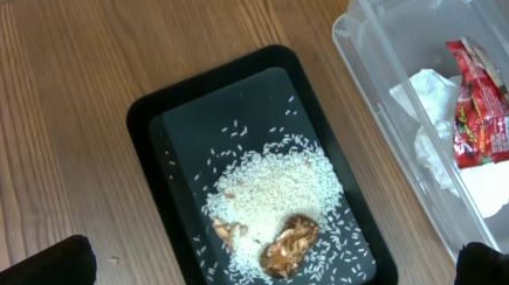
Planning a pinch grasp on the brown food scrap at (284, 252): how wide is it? 3.3 cm
